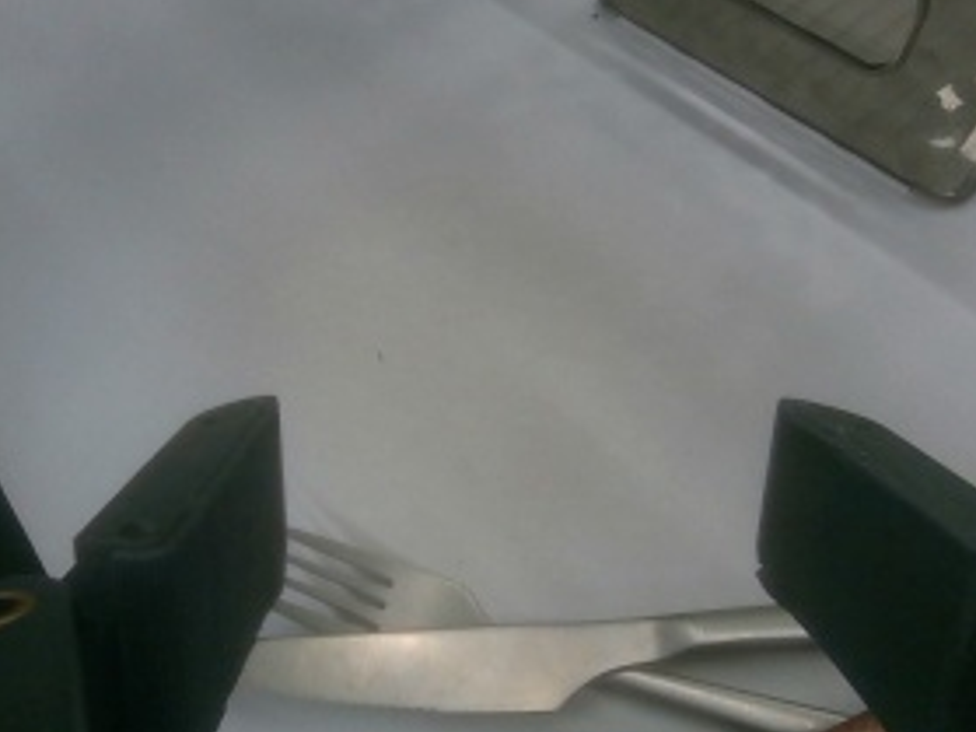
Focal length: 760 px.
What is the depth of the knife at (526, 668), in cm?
17.1
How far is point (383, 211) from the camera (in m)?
0.254
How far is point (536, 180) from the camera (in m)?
0.253
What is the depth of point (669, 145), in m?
0.253
